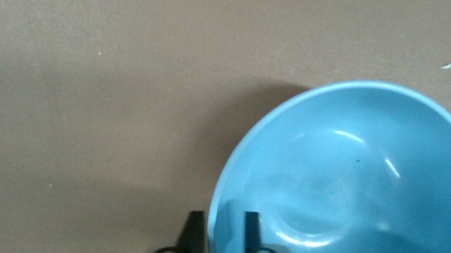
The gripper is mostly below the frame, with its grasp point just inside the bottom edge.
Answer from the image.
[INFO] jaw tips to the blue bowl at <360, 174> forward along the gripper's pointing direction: 1.7 cm
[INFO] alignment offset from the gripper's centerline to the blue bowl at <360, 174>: Right 7.5 cm; up 3.2 cm
